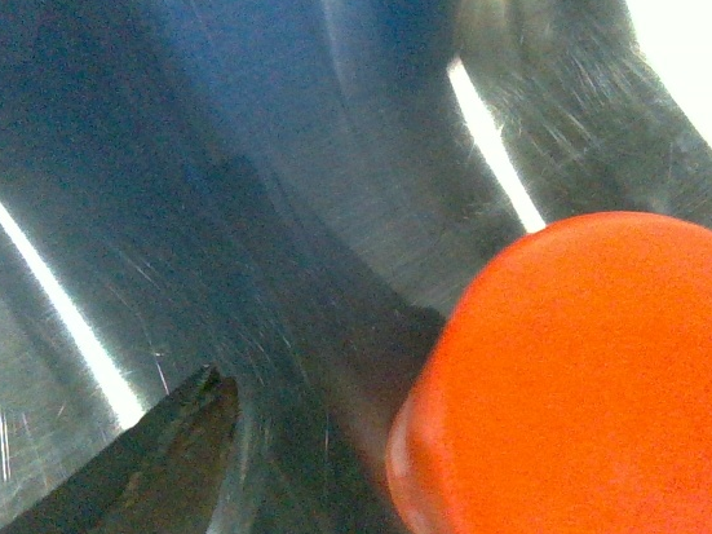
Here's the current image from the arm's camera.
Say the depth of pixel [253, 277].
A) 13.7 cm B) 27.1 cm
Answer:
A
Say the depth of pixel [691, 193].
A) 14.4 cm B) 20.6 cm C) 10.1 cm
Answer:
A
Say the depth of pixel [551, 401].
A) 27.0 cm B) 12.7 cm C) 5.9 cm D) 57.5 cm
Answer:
C
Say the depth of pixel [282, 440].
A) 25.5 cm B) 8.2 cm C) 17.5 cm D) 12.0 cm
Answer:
D
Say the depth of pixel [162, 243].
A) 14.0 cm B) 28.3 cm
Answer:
A
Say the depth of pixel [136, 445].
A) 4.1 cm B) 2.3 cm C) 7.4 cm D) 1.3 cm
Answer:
C
